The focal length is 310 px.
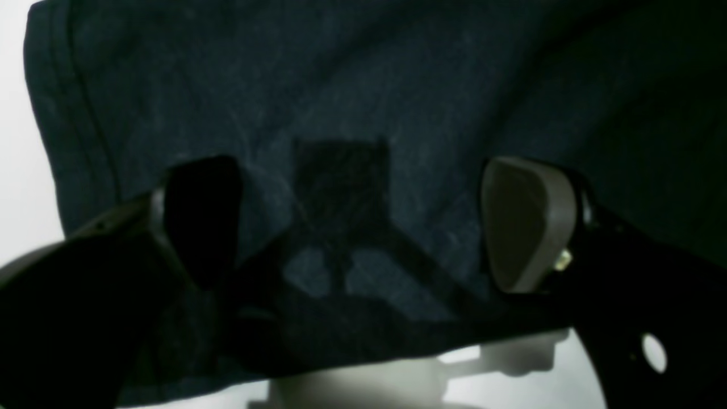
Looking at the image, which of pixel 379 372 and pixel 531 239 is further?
pixel 379 372

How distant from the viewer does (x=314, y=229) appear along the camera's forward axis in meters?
0.102

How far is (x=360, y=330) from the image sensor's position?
0.337ft

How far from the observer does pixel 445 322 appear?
0.104 meters

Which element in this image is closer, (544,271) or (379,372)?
(544,271)

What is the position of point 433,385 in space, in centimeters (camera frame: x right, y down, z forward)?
(2.7, 7.4, 12.8)

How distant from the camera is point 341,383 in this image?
0.128m

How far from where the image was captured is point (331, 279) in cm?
10.3

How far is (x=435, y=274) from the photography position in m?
0.104

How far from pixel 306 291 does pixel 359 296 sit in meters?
0.018

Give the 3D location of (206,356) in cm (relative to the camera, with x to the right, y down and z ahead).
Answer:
(-5.3, 4.9, 10.1)

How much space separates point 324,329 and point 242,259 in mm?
36

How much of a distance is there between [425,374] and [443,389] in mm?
11

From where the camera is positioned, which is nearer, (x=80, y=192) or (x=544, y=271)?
(x=544, y=271)

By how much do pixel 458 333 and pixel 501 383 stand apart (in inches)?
1.85

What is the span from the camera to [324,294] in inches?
4.05

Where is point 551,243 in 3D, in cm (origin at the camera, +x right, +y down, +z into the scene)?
(3.6, 0.7, 6.1)

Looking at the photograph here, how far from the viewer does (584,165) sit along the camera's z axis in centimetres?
10.7

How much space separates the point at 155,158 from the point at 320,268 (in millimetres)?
65

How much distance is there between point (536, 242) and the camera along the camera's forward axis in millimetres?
64

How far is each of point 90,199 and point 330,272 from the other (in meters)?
0.083
